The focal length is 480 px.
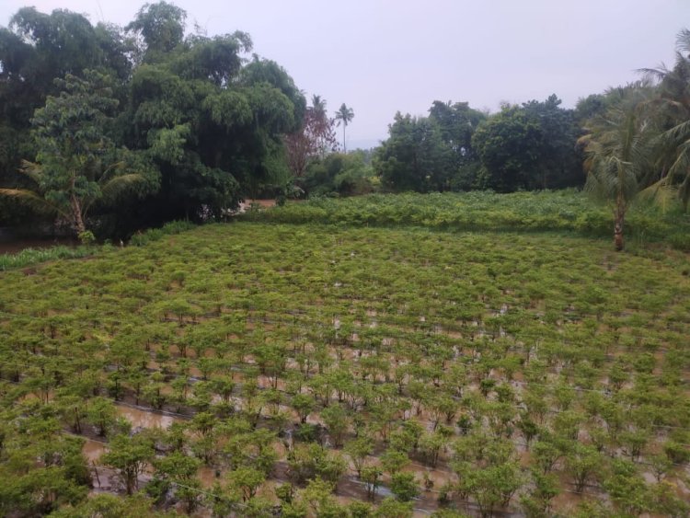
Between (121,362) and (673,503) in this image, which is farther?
(121,362)

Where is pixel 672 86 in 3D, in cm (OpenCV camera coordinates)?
(1005, -531, 1482)

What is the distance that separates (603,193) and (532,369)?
24.6 feet

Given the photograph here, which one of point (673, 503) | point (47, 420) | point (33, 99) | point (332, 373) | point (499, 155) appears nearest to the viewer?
point (673, 503)

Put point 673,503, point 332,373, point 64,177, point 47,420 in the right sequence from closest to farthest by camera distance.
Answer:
point 673,503 < point 47,420 < point 332,373 < point 64,177

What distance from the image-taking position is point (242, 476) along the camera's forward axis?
11.7 ft

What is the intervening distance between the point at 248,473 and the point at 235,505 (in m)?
0.23

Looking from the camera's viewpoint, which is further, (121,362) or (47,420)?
(121,362)

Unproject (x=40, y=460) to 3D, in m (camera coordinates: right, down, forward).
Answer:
(-2.58, 1.71, 4.09)

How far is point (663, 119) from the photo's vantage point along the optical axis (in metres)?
15.0

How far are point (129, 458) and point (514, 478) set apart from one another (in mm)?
2942

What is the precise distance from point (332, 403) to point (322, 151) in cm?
2607

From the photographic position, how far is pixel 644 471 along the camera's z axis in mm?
4016

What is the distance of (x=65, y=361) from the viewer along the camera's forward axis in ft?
18.0

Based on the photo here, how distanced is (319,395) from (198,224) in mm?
13123

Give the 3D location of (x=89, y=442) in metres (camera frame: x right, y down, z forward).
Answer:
(-2.37, 1.70, 4.48)

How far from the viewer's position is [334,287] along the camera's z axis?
888cm

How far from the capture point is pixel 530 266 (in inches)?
394

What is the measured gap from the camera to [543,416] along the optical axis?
15.4 ft

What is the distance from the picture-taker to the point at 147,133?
47.0 feet

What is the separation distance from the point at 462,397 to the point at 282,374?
6.49ft

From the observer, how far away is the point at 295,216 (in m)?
16.6

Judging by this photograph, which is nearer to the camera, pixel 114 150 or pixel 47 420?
pixel 47 420
